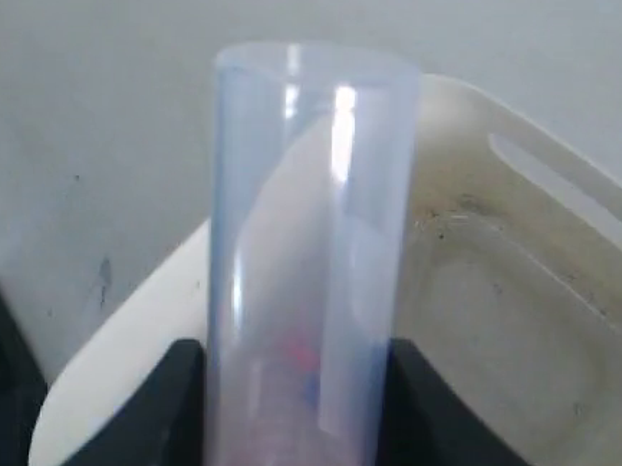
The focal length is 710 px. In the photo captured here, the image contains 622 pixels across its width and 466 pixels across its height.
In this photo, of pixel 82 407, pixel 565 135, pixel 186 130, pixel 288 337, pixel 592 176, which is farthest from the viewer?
pixel 186 130

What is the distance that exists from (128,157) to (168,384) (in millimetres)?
427

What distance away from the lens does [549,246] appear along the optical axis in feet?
1.164

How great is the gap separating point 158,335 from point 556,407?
0.636 feet

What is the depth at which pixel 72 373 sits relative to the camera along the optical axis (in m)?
0.302

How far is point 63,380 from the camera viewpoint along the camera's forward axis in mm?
302

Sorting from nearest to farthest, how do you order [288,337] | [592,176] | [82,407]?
[288,337] < [592,176] < [82,407]

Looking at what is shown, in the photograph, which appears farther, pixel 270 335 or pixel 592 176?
pixel 592 176

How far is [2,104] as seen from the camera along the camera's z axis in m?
0.565

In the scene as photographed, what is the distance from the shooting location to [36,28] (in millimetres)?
578

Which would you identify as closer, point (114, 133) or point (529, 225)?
point (529, 225)

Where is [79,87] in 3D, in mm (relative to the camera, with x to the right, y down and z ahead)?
(-179, -113, 541)

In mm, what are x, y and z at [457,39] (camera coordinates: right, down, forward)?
(90, -119, 436)

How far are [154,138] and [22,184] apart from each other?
116 millimetres

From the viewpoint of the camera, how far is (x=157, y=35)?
0.528 m

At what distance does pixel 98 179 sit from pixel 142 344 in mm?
219

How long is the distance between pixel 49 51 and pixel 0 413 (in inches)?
11.18

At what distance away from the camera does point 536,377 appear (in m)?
0.359

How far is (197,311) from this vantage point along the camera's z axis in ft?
1.090

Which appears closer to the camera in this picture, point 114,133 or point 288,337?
point 288,337

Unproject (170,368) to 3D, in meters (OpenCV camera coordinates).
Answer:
(-0.020, 0.019, 0.102)

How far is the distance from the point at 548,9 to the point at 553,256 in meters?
0.157

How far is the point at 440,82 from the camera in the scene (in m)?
0.278
